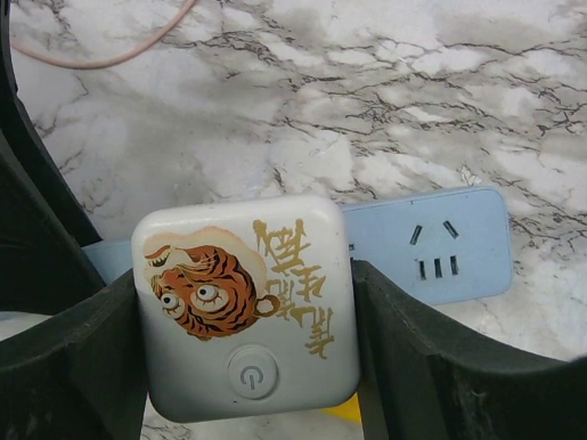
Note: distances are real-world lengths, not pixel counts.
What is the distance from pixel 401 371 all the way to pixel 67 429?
0.210 ft

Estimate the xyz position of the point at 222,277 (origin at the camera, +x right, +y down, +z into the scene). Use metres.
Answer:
(-0.018, 0.014, 0.111)

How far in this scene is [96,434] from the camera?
0.295ft

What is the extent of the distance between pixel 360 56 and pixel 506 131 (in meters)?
0.082

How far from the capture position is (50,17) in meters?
0.260

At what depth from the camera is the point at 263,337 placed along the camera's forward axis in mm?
112

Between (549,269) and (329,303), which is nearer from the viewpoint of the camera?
(329,303)

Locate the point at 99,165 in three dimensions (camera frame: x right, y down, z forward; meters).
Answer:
(-0.104, -0.029, 0.235)

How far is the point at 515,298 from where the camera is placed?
7.85 inches

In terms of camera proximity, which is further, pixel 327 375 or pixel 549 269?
pixel 549 269

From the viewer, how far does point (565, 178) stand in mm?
209

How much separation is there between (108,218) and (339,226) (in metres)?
0.156

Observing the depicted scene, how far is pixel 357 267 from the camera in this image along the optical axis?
13.9 centimetres

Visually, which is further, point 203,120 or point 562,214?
point 203,120

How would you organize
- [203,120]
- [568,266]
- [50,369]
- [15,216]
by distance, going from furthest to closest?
[203,120] > [568,266] > [15,216] > [50,369]

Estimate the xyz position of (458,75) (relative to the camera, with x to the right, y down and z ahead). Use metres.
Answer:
(0.083, -0.072, 0.225)

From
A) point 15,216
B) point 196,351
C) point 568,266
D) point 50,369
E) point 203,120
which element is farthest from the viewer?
point 203,120

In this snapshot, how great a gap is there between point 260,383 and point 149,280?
3.8 centimetres

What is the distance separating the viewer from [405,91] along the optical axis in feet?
0.743

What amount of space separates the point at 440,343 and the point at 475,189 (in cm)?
10.8

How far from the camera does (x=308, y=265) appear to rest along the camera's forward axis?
112mm

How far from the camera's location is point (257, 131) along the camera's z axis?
0.230 m
